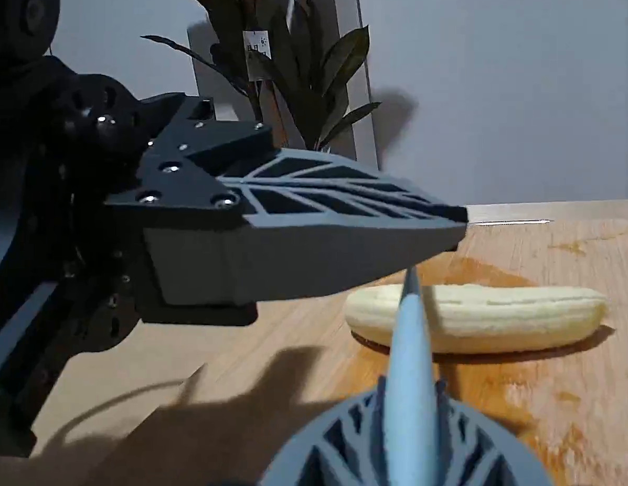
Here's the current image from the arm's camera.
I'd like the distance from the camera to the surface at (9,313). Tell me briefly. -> The camera is 113 millimetres from the surface at (9,313).
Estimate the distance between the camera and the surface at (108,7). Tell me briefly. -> Roughly 1894 millimetres.
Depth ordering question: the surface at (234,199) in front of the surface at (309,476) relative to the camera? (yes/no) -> No
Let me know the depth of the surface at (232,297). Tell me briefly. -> I'd say 140 millimetres.
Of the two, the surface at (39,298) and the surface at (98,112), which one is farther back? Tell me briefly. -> The surface at (98,112), I'd say.
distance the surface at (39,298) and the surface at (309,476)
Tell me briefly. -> 76 millimetres or so.
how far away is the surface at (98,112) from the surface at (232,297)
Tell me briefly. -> About 61 millimetres apart.
